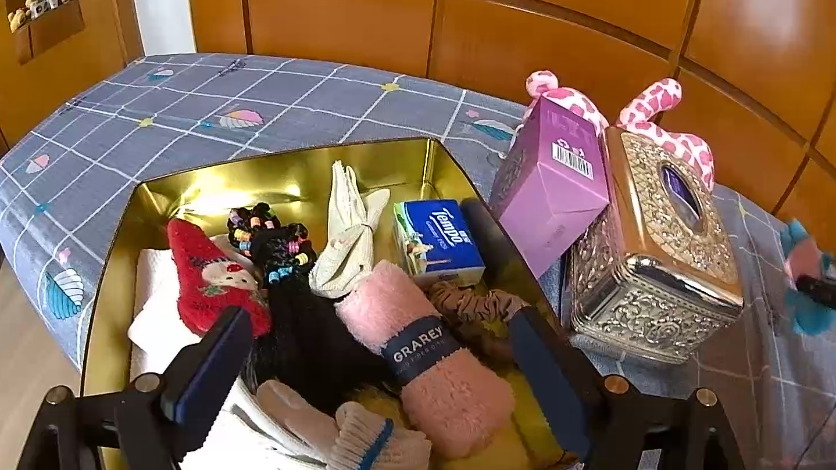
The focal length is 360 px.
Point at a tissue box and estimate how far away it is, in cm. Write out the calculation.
Position in the image: (430, 229)
Endpoints: (398, 246), (471, 241)
Apparent size = sqrt((471 - 398)**2 + (246 - 241)**2) = 73 px
True size ~ 5.4 cm
Distance = focal length * true size / apparent size = 360 * 5.4 / 73 = 26.6 cm
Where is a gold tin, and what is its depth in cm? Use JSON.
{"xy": [524, 457], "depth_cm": 16.5}
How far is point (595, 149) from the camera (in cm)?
24.3
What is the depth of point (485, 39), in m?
0.49
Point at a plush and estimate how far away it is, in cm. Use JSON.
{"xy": [663, 95], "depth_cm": 28.3}
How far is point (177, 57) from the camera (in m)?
0.66
